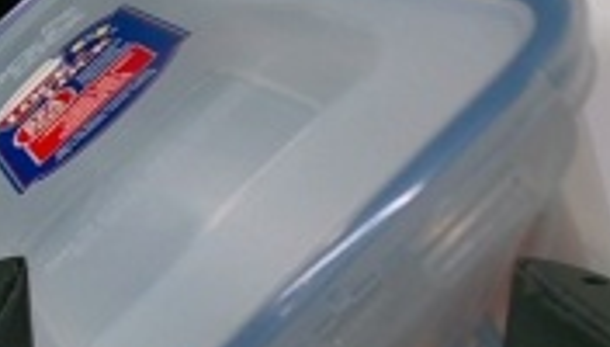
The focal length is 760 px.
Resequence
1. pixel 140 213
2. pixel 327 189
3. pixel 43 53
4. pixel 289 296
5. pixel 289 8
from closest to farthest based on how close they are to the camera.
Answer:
pixel 289 296 → pixel 327 189 → pixel 140 213 → pixel 289 8 → pixel 43 53

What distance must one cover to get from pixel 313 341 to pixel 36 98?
0.126 metres

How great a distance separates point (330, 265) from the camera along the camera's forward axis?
0.101 m

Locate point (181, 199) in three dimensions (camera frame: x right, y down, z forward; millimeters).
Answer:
(-23, 5, 136)

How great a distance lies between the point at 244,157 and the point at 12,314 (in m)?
0.063

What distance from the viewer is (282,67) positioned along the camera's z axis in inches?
5.82

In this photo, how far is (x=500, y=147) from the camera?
110 millimetres

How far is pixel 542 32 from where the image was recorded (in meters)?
0.116

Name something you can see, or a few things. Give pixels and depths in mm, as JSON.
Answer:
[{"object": "box", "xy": [230, 209], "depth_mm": 128}]

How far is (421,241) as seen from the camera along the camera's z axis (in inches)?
4.21

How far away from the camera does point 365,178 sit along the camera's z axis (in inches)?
4.62

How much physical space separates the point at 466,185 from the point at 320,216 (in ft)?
0.072

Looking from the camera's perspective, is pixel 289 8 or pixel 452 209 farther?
pixel 289 8

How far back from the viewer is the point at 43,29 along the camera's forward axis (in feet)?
0.738

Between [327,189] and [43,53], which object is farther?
[43,53]

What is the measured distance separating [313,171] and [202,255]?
2.3 centimetres

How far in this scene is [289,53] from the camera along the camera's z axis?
0.150m

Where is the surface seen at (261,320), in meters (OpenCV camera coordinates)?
(-0.006, 0.020, 0.099)
